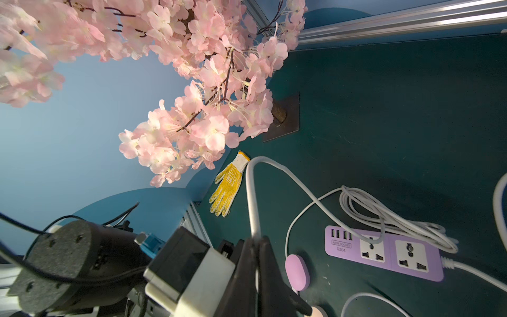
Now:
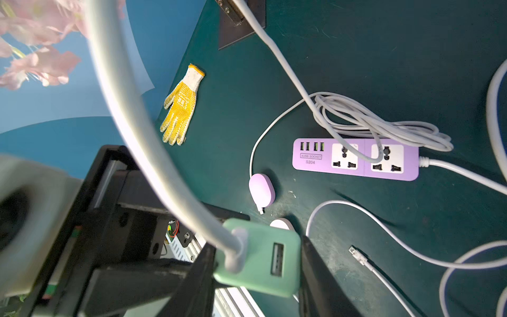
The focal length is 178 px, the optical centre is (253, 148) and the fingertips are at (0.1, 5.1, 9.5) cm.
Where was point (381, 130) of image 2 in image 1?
[401, 226]
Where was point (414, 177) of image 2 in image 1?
[441, 278]
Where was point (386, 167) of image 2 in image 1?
[412, 264]
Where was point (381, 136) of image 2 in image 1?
[402, 233]
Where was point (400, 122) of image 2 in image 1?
[415, 221]
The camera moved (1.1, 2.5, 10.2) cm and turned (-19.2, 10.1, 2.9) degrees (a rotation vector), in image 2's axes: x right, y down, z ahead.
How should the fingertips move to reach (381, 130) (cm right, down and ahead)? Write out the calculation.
In image 1: (401, 226)
Lens distortion: small
Without the rotation = (401, 226) rotated by (19.2, -10.1, -2.9) degrees = (348, 152)
Parallax in x = 348 - 381 = -33 px
Pixels from centre = 348 - 253 = 95 px
Depth = (focal length * move right - pixels from centre * move ahead) / parallax = (178 * 1.1 - 95 * 10.2) / (-33) = (195.8 - 969) / (-33) = -773.2 / (-33) = 23.4 cm
Right of the camera: about 16.9 cm
Down from the camera: about -2.2 cm
From the fingertips = (right, down, depth) - fingertips = (16.9, -2.2, 23.4) - (0.1, 5.1, 9.5) = (16.8, -7.3, 13.9) cm
Between the fingers? no
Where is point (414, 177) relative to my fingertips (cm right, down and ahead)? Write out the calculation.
In image 1: (441, 278)
Lens distortion: small
Without the rotation = (441, 278) rotated by (19.2, -10.1, -2.9) degrees = (369, 186)
Parallax in x = 369 - 414 = -45 px
Pixels from centre = 369 - 253 = 116 px
Depth = (focal length * move right - pixels from centre * move ahead) / parallax = (178 * 1.1 - 116 * 10.2) / (-45) = (195.8 - 1183.2) / (-45) = -987.4 / (-45) = 21.9 cm
Right of the camera: about 19.9 cm
Down from the camera: about 3.4 cm
From the fingertips = (right, down, depth) - fingertips = (19.9, 3.4, 21.9) - (0.1, 5.1, 9.5) = (19.8, -1.7, 12.4) cm
Between the fingers? no
